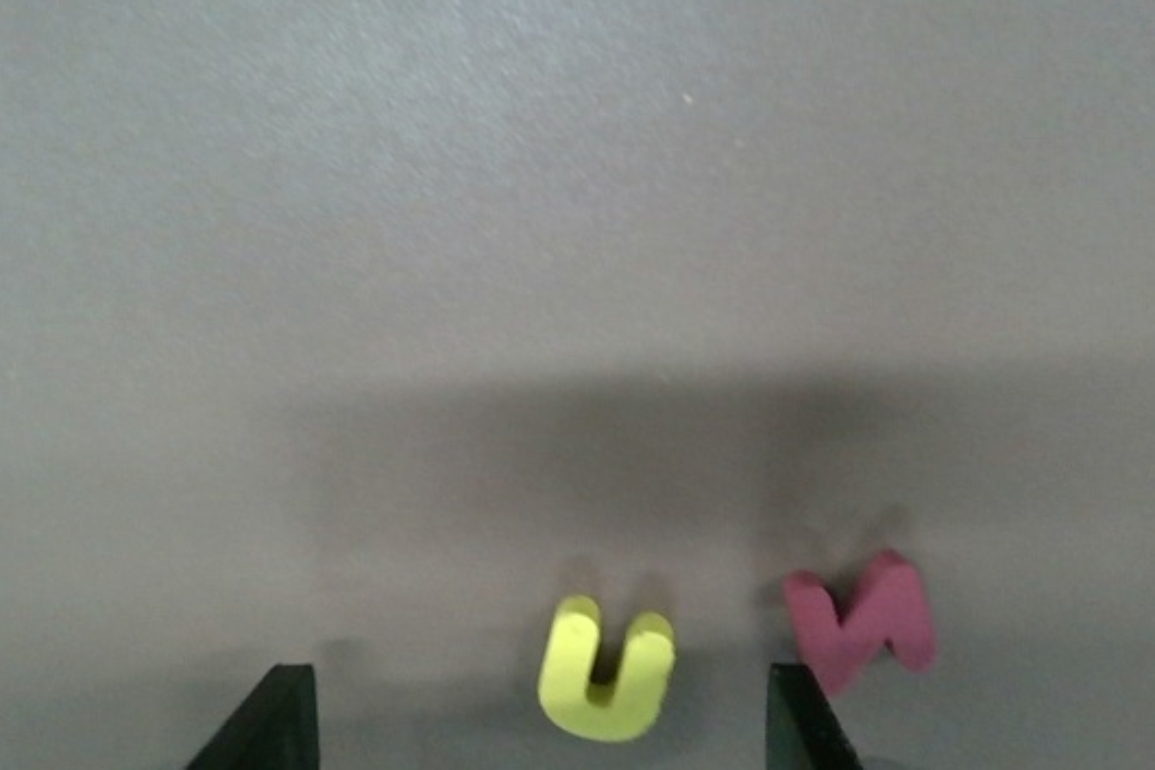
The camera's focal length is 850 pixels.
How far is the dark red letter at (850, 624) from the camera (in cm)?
15.4
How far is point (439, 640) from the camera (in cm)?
16.6
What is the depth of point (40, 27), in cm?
14.9
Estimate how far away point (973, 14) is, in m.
0.146
